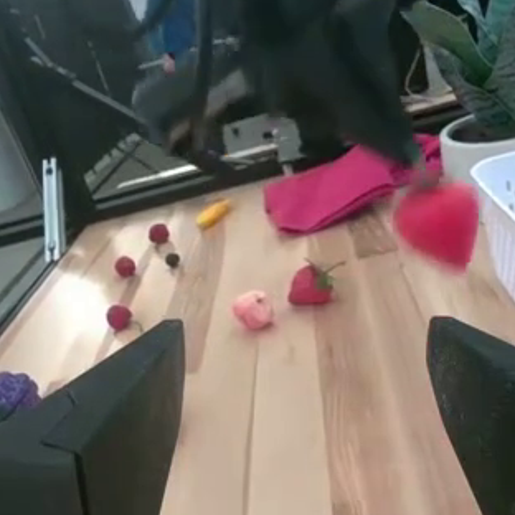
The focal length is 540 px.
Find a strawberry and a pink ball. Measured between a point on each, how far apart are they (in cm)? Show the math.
Strawberry: at (311, 283), depth ~ 42.7 cm
Pink ball: at (251, 307), depth ~ 41.5 cm
Gap in the image plane ~ 5.1 cm
Depth gap = 42.7 - 41.5 = 1.2 cm
Straight-line distance = sqrt(gap in the image plane**2 + depth gap**2) = sqrt(5.1**2 + 1.2**2) = 5.2 cm
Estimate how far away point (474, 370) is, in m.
0.087
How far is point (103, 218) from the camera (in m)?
0.794
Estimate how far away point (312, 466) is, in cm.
29.2
